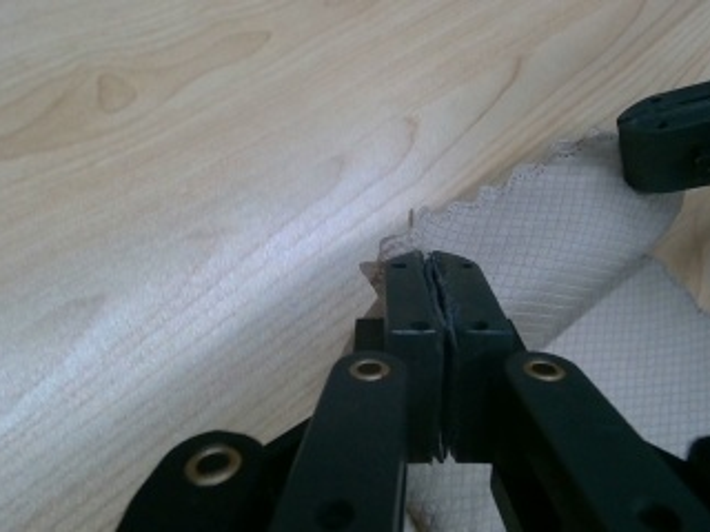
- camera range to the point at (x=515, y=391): 6.5 cm
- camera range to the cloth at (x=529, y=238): 13.0 cm
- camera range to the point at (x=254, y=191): 14.9 cm
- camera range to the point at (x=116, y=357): 12.3 cm
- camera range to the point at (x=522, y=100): 18.8 cm
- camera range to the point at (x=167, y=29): 16.8 cm
